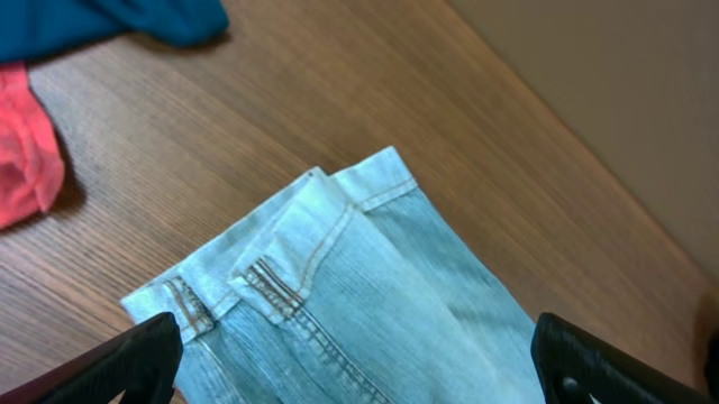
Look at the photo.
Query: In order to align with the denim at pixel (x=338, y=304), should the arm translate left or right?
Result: left
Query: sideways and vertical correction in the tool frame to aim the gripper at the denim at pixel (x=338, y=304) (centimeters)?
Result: left 1.1, down 6.6
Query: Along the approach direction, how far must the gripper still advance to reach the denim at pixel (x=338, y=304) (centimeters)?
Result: 8.4
